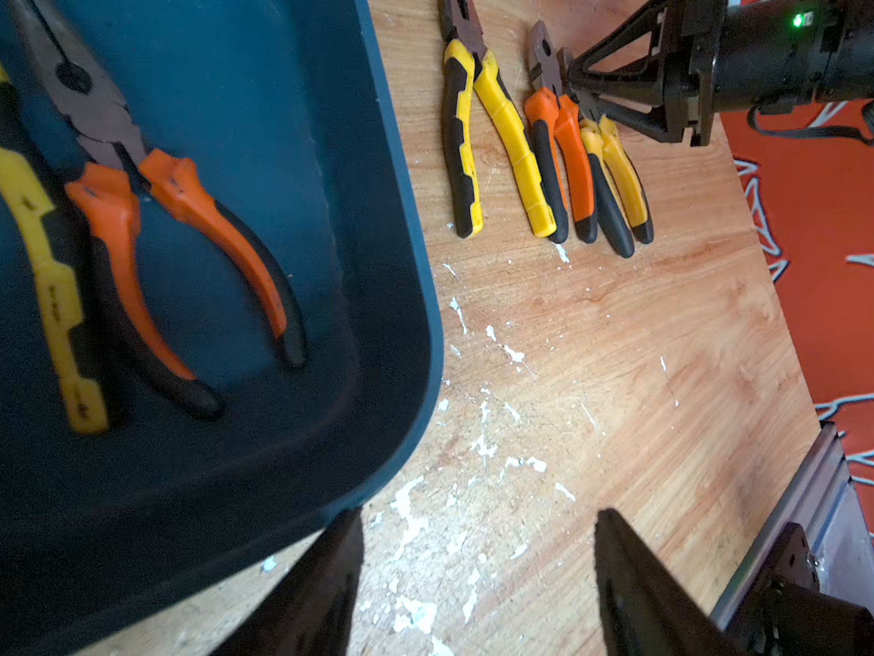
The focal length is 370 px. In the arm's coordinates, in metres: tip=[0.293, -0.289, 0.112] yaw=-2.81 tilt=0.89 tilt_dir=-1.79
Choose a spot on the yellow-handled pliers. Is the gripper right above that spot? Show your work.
Yellow-handled pliers: at (39, 239)
Where the gripper would land: (361, 481)
Error right in the picture ≈ -0.115 m
Error up in the picture ≈ 0.079 m
Picture right, in the arm's axes = (cos(yaw), sin(yaw)) = (cos(-2.81), sin(-2.81)) = (-0.946, -0.326)
Picture up, in the arm's axes = (-sin(yaw), cos(yaw)) = (0.326, -0.946)
Move = error right × picture right + error up × picture up = -0.115 × (-0.946, -0.326) + 0.079 × (0.326, -0.946) = (0.135, -0.037) m
Target = tip + move = (0.293, -0.289) + (0.135, -0.037) = (0.428, -0.326) m
Distance to move = √(0.135² + (-0.037)²) = 0.140 m
Lined up (within 0.02 m)? 0.140 ≥ 0.02, so no
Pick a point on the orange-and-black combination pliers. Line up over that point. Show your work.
Orange-and-black combination pliers: at (566, 144)
Where the gripper would land: (361, 481)
Error right in the picture ≈ 0.137 m
Error up in the picture ≈ 0.218 m
Picture right, in the arm's axes = (cos(yaw), sin(yaw)) = (cos(-2.81), sin(-2.81)) = (-0.946, -0.326)
Picture up, in the arm's axes = (-sin(yaw), cos(yaw)) = (0.326, -0.946)
Move = error right × picture right + error up × picture up = 0.137 × (-0.946, -0.326) + 0.218 × (0.326, -0.946) = (-0.059, -0.251) m
Target = tip + move = (0.293, -0.289) + (-0.059, -0.251) = (0.234, -0.540) m
Distance to move = √((-0.059)² + (-0.251)²) = 0.258 m
Lined up before the move (within 0.02 m)? 0.258 ≥ 0.02, so no
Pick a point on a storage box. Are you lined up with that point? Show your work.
Storage box: at (392, 239)
Where the gripper would land: (361, 481)
Error right in the picture ≈ -0.010 m (measured in the arm's xy plane; from this camera angle, the point appears right of the landing spot)
Error up in the picture ≈ 0.090 m
Picture right, in the arm's axes = (cos(yaw), sin(yaw)) = (cos(-2.81), sin(-2.81)) = (-0.946, -0.326)
Picture up, in the arm's axes = (-sin(yaw), cos(yaw)) = (0.326, -0.946)
Move = error right × picture right + error up × picture up = -0.010 × (-0.946, -0.326) + 0.090 × (0.326, -0.946) = (0.039, -0.082) m
Target = tip + move = (0.293, -0.289) + (0.039, -0.082) = (0.332, -0.371) m
Distance to move = √(0.039² + (-0.082)²) = 0.091 m
Lined up (within 0.02 m)? 0.091 ≥ 0.02, so no
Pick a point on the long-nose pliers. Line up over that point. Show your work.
Long-nose pliers: at (114, 228)
Where the gripper would land: (361, 481)
Error right in the picture ≈ -0.097 m
Error up in the picture ≈ 0.086 m
Picture right, in the arm's axes = (cos(yaw), sin(yaw)) = (cos(-2.81), sin(-2.81)) = (-0.946, -0.326)
Picture up, in the arm's axes = (-sin(yaw), cos(yaw)) = (0.326, -0.946)
Move = error right × picture right + error up × picture up = -0.097 × (-0.946, -0.326) + 0.086 × (0.326, -0.946) = (0.120, -0.050) m
Target = tip + move = (0.293, -0.289) + (0.120, -0.050) = (0.413, -0.339) m
Distance to move = √(0.120² + (-0.050)²) = 0.130 m
Lined up before the move (within 0.02 m)? 0.130 ≥ 0.02, so no
